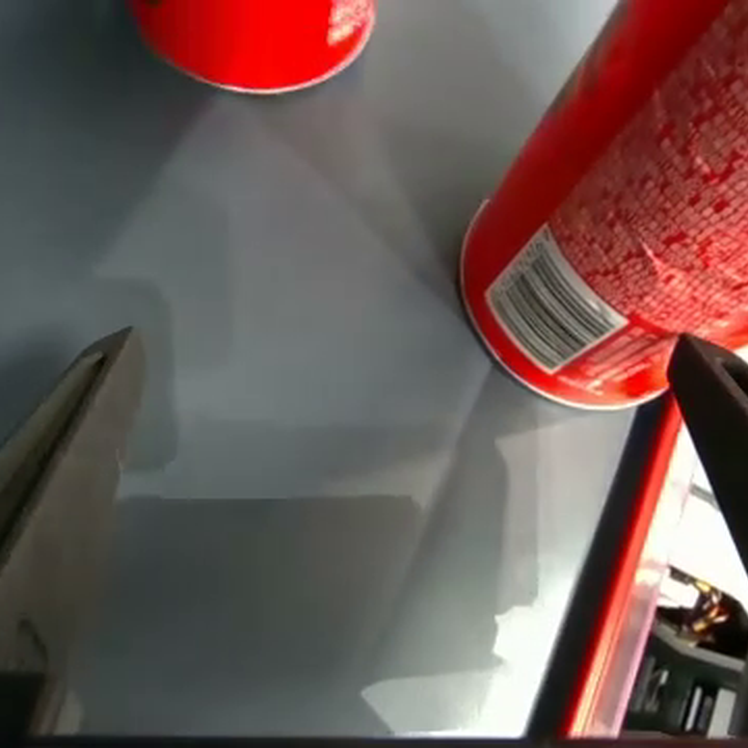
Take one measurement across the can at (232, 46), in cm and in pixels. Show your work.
True size ~ 5.4 cm
Edge pixels: (150, 46), (362, 46)
Size in the image = 362 - 150 = 212 px
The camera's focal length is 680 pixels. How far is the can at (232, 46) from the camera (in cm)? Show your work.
Depth = focal length * true size / size in the image = 680 * 5.4 / 212 = 17.3 cm
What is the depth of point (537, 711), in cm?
14.8
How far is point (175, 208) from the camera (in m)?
0.167
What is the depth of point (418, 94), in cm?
18.5
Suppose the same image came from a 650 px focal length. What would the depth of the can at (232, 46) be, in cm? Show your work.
Depth = focal length * true size / size in the image = 650 * 5.4 / 212 = 16.6 cm
